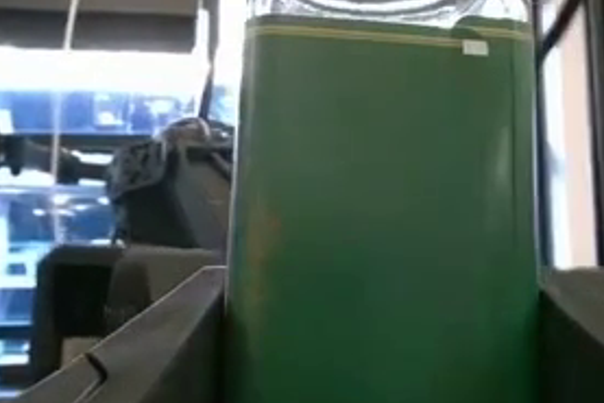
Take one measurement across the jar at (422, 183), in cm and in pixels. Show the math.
Real span ≈ 3.9 cm
Endpoints: (234, 182), (533, 184)
Apparent span = √((533 - 234)² + (184 - 182)²) = 299 px
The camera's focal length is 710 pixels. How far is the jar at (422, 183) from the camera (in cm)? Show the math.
Distance from the camera = focal length · real span / apparent span = 710 · 3.9 / 299 = 9.3 cm
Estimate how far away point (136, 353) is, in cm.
7.5
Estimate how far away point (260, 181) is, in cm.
9.1
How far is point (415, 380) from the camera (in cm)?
8.7
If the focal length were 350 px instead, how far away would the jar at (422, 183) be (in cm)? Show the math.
Distance from the camera = focal length · real span / apparent span = 350 · 3.9 / 299 = 4.6 cm
